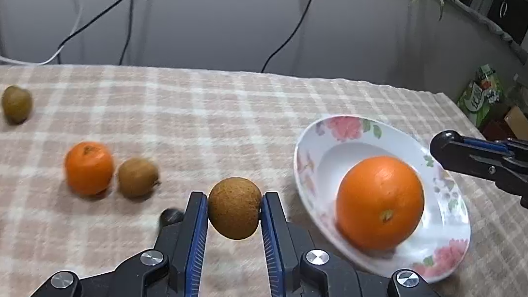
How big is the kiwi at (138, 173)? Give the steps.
True size ≈ 2.7 cm
Opposite edges: (138, 157), (138, 197)
Apparent size = 197 - 157 = 40 px
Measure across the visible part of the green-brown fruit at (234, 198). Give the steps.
True size ≈ 2.6 cm
Opposite edges: (229, 238), (237, 177)
Apparent size = sqrt((237 - 229)^2 + (238 - 177)^2) = 62 px
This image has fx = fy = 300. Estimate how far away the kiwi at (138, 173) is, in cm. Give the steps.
Distance from the camera = focal length * true size / apparent size = 300 * 2.7 / 40 = 20.2 cm
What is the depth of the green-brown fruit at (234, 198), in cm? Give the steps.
Distance from the camera = focal length * true size / apparent size = 300 * 2.6 / 62 = 12.6 cm
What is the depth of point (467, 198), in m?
0.264
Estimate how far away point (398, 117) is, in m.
0.373
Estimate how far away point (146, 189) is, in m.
0.194
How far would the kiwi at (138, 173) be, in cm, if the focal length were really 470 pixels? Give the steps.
Distance from the camera = focal length * true size / apparent size = 470 * 2.7 / 40 = 31.7 cm
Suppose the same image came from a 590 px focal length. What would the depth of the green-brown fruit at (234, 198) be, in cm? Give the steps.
Distance from the camera = focal length * true size / apparent size = 590 * 2.6 / 62 = 24.7 cm
